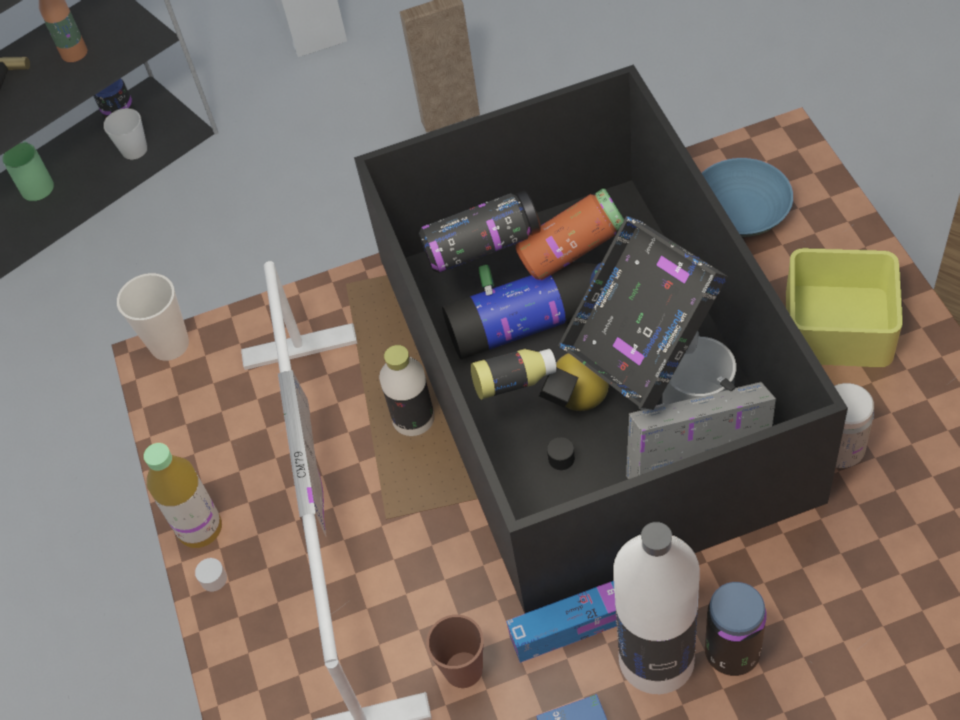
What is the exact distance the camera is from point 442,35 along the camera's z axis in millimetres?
3041

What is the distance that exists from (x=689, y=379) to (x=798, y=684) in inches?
16.95

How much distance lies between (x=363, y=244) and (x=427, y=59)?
44.1cm

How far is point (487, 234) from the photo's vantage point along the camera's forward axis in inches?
69.10

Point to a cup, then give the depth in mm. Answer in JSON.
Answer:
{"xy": [457, 649], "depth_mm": 1619}

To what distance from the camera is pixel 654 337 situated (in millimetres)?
1599

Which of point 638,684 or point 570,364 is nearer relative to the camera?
point 638,684

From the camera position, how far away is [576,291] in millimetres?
1830

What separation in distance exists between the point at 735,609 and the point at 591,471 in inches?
12.58

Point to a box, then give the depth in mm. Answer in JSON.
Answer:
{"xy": [695, 426], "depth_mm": 1627}

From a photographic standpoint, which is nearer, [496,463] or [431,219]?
[496,463]

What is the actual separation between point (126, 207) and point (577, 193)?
5.156 feet

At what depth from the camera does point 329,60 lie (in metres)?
3.440

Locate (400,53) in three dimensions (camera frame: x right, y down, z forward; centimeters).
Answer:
(-19.9, -76.8, 342.7)

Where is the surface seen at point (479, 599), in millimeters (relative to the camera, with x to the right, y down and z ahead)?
(-1, 292, 1667)

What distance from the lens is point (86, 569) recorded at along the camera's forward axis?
2.685 m

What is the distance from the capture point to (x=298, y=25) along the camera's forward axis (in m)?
3.377

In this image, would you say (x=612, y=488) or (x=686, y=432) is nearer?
(x=612, y=488)

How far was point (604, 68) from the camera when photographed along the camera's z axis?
3.320m
